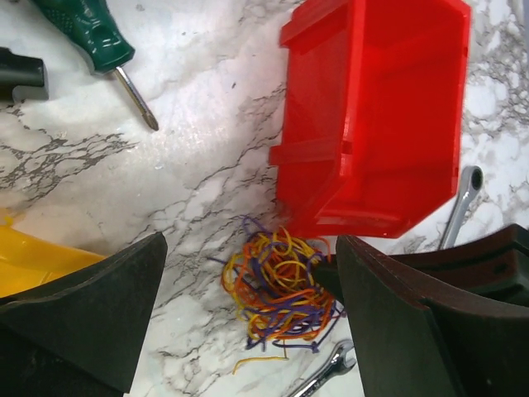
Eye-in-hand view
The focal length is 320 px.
Query: Which is closest to the gripper fingers — the screwdriver at <87, 22> or the red bin at <366, 157>?
(A) the screwdriver
(B) the red bin
Result: A
Query: I need the distance from the fingertips to the open-end wrench at <336, 365>.
(A) 0.680 metres
(B) 0.200 metres
(C) 0.369 metres
Result: B
